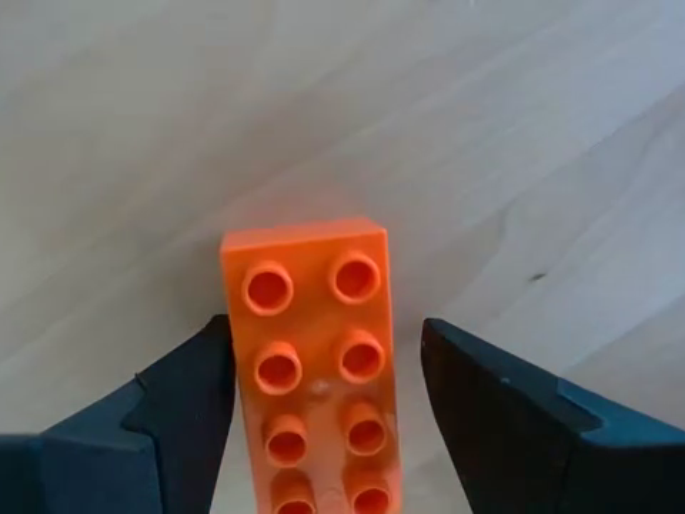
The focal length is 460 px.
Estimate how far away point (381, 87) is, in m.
0.10
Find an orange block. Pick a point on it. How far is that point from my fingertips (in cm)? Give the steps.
Where the fingertips would meet: at (321, 343), depth ≈ 11.0 cm
Orange block: at (307, 270), depth ≈ 8.8 cm
Forward = object depth − fingertip depth = 8.8 − 11.0 = -2.2 cm
Right of the fingertips ≈ -0.5 cm
Down from the fingertips ≈ -1.8 cm
Distance = √(forward² + right² + down²) = √((-2.2)² + (-0.5)² + (-1.8)²) = 2.9 cm
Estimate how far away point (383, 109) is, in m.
0.10
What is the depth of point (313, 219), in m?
0.10
